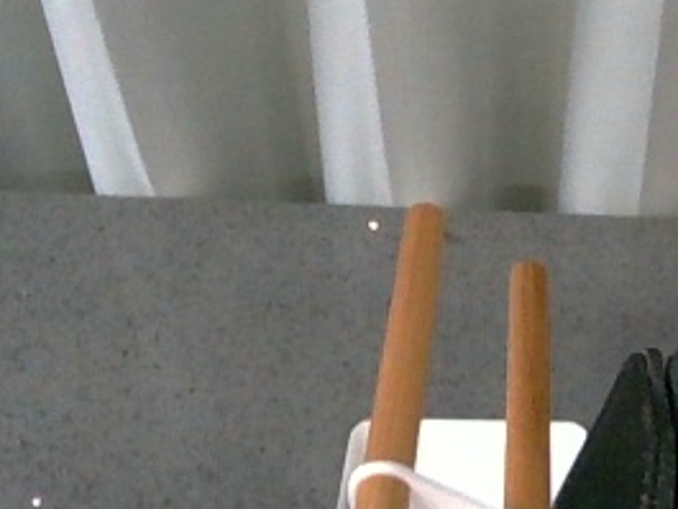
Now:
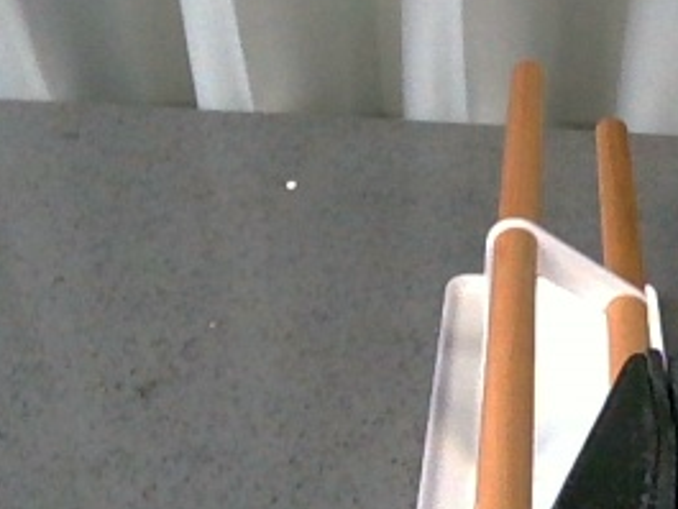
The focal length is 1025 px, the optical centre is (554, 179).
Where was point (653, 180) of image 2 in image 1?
[597, 277]
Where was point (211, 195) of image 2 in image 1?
[95, 309]
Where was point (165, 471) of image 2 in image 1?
out of view
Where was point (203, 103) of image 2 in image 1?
[98, 185]
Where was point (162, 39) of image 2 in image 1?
[51, 113]
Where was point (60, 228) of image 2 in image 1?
out of view
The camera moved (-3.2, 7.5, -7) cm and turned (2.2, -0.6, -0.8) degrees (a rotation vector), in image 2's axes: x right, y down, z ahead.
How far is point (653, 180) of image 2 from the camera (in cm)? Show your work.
Match in image 1: (597, 277)
Lens distortion: small
Without the rotation = (597, 277) rotated by (-2.2, 0.6, 0.8) degrees = (606, 318)
Shift in y = 318 - 180 = 138 px
Pixels from centre = 318 - 179 = 139 px
Depth = (focal length * move down - pixels from centre * move ahead) / shift = (1025 * 7.5 - 139 * (-7)) / 138 = (7687.5 - (-973)) / 138 = 8660.5 / 138 = 62.8 cm
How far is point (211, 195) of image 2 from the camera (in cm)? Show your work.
Match in image 1: (95, 309)
Lens distortion: small
Without the rotation = (95, 309) rotated by (-2.2, 0.6, 0.8) degrees = (103, 342)
Shift in y = 342 - 195 = 147 px
Pixels from centre = 342 - 179 = 163 px
Depth = (focal length * move down - pixels from centre * move ahead) / shift = (1025 * 7.5 - 163 * (-7)) / 147 = (7687.5 - (-1141)) / 147 = 8828.5 / 147 = 60.1 cm
